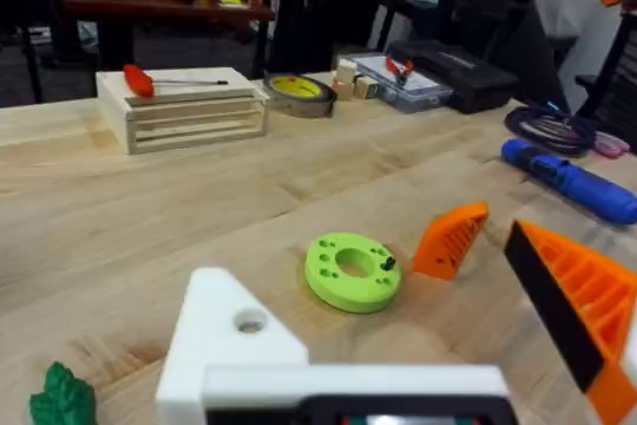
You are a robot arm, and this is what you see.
Before the grasp: does the bright green disc at pixel <349, 279> fit within a 10 cm grip aperture? Yes or no? Answer: yes
Estimate depth: the bright green disc at pixel <349, 279>. Answer: Maybe 37.2 cm.
